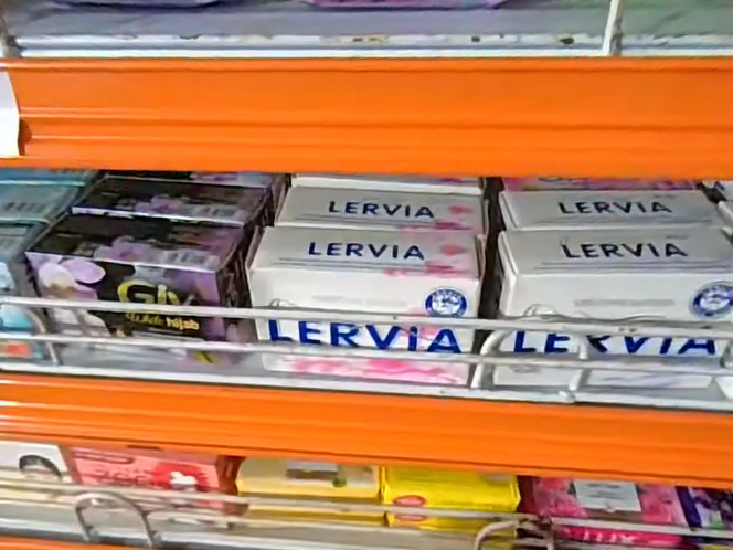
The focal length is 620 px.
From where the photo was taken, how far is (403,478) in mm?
355

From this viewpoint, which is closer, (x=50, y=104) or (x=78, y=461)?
(x=50, y=104)

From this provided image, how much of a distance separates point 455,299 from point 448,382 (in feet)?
0.16

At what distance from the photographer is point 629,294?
25.8cm

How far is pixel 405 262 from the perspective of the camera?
25.5 centimetres

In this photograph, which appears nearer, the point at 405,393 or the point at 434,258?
the point at 434,258

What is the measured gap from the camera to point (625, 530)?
354 millimetres

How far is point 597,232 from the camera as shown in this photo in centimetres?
27.2

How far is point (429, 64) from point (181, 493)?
0.30m

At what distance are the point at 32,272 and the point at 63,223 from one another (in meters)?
0.03

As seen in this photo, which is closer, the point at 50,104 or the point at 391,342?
the point at 50,104

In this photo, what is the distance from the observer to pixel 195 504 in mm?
381

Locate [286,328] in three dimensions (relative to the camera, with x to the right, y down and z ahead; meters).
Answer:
(-0.036, 0.023, 0.275)

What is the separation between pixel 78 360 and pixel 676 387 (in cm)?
27.7

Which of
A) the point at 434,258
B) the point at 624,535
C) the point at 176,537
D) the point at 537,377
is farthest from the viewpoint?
the point at 176,537

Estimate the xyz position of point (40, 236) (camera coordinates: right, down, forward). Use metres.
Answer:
(-0.152, -0.018, 0.282)

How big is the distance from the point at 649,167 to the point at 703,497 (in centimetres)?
23.9

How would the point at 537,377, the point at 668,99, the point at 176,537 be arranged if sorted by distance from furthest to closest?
1. the point at 176,537
2. the point at 537,377
3. the point at 668,99

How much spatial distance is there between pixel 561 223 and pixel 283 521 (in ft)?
0.82

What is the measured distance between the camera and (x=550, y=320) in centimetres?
25.7

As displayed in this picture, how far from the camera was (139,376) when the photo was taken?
301mm

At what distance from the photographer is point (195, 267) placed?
26.2 centimetres

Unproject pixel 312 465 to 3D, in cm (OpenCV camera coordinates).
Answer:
(-3.2, 11.2, 37.3)
